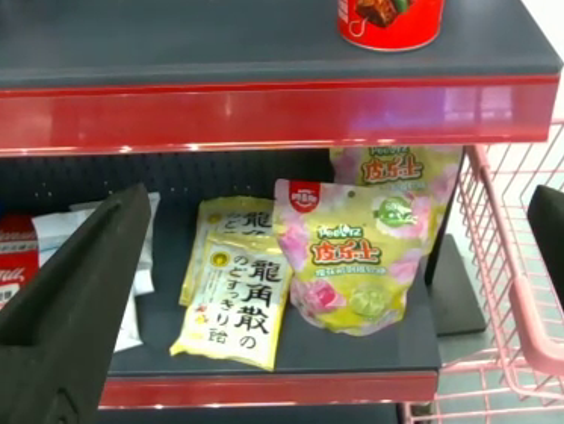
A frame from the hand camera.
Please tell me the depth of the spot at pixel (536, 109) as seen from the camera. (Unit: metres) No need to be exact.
~0.30 metres
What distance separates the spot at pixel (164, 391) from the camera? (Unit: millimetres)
~616 millimetres
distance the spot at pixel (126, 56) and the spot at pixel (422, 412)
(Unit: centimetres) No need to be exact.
~90 centimetres
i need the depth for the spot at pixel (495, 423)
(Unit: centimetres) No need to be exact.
~102 centimetres
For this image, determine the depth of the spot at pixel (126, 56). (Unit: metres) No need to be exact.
~0.32 metres
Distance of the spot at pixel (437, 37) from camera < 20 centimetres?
no
